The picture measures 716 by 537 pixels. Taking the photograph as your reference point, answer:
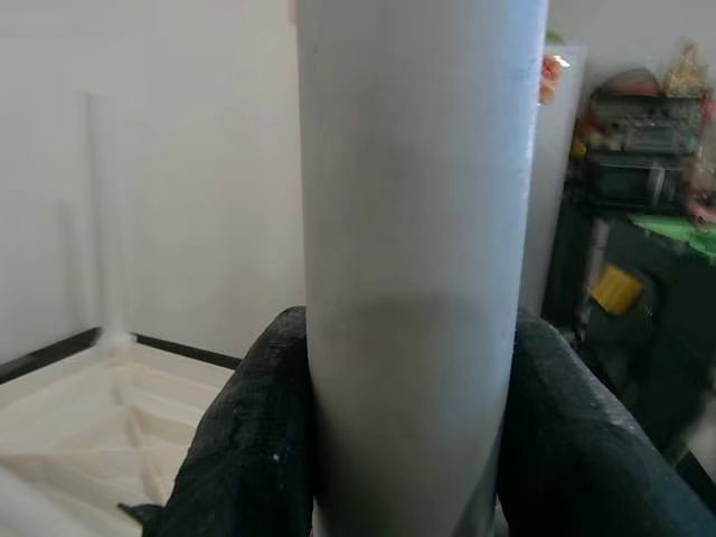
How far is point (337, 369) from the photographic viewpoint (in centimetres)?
6.3

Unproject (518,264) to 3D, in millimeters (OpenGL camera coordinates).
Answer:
(22, 0, -64)

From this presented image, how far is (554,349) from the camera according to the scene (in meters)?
0.07

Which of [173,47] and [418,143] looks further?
[173,47]

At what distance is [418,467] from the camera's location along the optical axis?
63 mm

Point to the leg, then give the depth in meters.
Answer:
(414,281), 0.058 meters

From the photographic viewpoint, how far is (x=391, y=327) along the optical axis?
5.9cm

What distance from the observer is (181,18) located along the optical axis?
790mm

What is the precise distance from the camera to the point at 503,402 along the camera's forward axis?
6.6cm

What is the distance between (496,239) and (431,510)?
0.128 feet

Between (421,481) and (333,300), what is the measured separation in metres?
0.03

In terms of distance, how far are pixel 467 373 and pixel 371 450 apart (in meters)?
0.02

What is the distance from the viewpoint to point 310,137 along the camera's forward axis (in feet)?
0.20

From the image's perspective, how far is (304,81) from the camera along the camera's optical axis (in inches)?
2.40

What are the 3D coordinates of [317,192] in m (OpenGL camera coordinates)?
(-0.006, 0.010, -0.061)

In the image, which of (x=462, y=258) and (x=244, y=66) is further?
(x=244, y=66)
